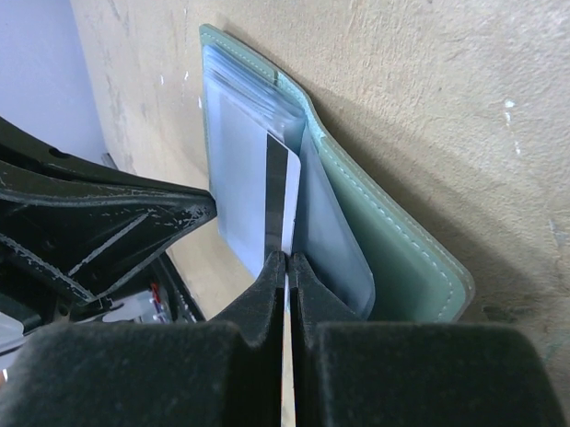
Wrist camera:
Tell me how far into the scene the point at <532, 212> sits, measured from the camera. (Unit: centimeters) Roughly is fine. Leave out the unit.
7
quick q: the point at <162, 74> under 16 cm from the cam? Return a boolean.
False
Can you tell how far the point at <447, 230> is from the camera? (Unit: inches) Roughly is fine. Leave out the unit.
4
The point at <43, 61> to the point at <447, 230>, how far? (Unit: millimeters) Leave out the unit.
676
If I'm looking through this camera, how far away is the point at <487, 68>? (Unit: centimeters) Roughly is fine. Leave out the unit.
7
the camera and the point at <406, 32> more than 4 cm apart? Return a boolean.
True
